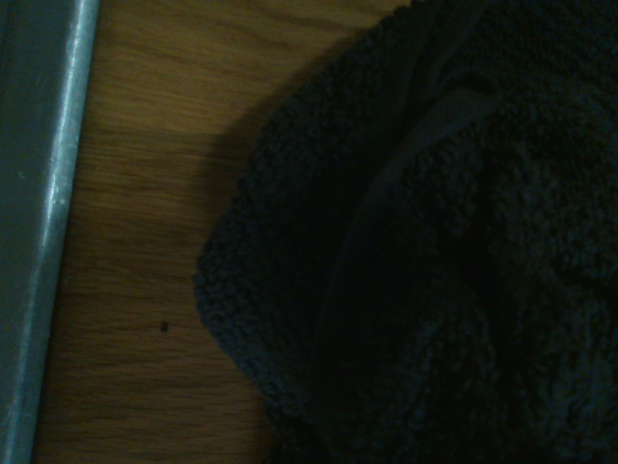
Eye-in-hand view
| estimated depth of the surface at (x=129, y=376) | 18 cm |
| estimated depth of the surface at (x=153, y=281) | 18 cm |
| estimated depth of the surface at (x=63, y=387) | 17 cm |
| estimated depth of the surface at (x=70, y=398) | 18 cm |
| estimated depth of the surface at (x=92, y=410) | 18 cm |
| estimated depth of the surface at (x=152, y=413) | 18 cm |
